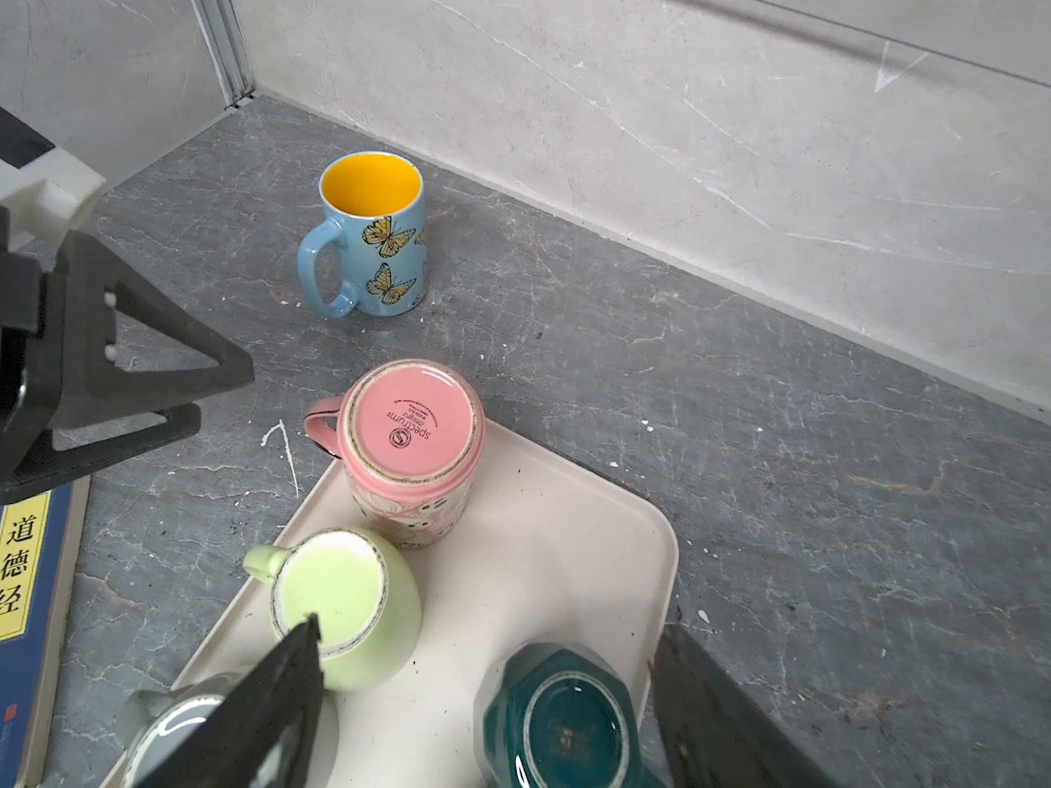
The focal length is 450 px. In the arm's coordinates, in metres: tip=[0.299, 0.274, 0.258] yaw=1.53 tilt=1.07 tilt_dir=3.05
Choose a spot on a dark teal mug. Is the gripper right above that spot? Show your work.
Dark teal mug: pixel (560, 721)
Where the gripper would land: (461, 696)
Gap right in the picture ≈ 0.041 m
Gap up in the picture ≈ -0.012 m
Picture right, in the arm's axes = (cos(yaw), sin(yaw)) = (cos(1.53), sin(1.53)) = (0.041, 0.999)
Picture up, in the arm's axes = (-sin(yaw), cos(yaw)) = (-0.999, 0.041)
Move = gap right × picture right + gap up × picture up = 0.041 × (0.041, 0.999) + (-0.012) × (-0.999, 0.041) = (0.014, 0.040) m
Target = tip + move = (0.299, 0.274) + (0.014, 0.040) = (0.313, 0.314) m
Distance to move = √(0.014² + 0.040²) = 0.042 m
Lined up (within 0.02 m)? 0.042 ≥ 0.02, so no
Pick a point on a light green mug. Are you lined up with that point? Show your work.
Light green mug: pixel (337, 596)
Where the gripper would land: (461, 696)
Gap right in the picture ≈ -0.066 m
Gap up in the picture ≈ 0.035 m
Picture right, in the arm's axes = (cos(yaw), sin(yaw)) = (cos(1.53), sin(1.53)) = (0.041, 0.999)
Picture up, in the arm's axes = (-sin(yaw), cos(yaw)) = (-0.999, 0.041)
Move = gap right × picture right + gap up × picture up = -0.066 × (0.041, 0.999) + 0.035 × (-0.999, 0.041) = (-0.038, -0.064) m
Target = tip + move = (0.299, 0.274) + (-0.038, -0.064) = (0.261, 0.210) m
Distance to move = √((-0.038)² + (-0.064)²) = 0.074 m
Lined up (within 0.02 m)? 0.074 ≥ 0.02, so no
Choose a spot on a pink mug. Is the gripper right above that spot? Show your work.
Pink mug: pixel (411, 435)
Where the gripper would land: (461, 696)
Gap right in the picture ≈ -0.039 m
Gap up in the picture ≈ 0.113 m
Picture right, in the arm's axes = (cos(yaw), sin(yaw)) = (cos(1.53), sin(1.53)) = (0.041, 0.999)
Picture up, in the arm's axes = (-sin(yaw), cos(yaw)) = (-0.999, 0.041)
Move = gap right × picture right + gap up × picture up = -0.039 × (0.041, 0.999) + 0.113 × (-0.999, 0.041) = (-0.114, -0.034) m
Target = tip + move = (0.299, 0.274) + (-0.114, -0.034) = (0.185, 0.240) m
Distance to move = √((-0.114)² + (-0.034)²) = 0.119 m
Lined up (within 0.02 m)? 0.119 ≥ 0.02, so no
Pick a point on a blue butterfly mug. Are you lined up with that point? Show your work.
Blue butterfly mug: pixel (372, 234)
Where the gripper would land: (461, 696)
Gap right in the picture ≈ -0.090 m
Gap up in the picture ≈ 0.287 m
Picture right, in the arm's axes = (cos(yaw), sin(yaw)) = (cos(1.53), sin(1.53)) = (0.041, 0.999)
Picture up, in the arm's axes = (-sin(yaw), cos(yaw)) = (-0.999, 0.041)
Move = gap right × picture right + gap up × picture up = -0.090 × (0.041, 0.999) + 0.287 × (-0.999, 0.041) = (-0.290, -0.078) m
Target = tip + move = (0.299, 0.274) + (-0.290, -0.078) = (0.009, 0.196) m
Distance to move = √((-0.290)² + (-0.078)²) = 0.300 m
Lined up (within 0.02 m)? 0.300 ≥ 0.02, so no
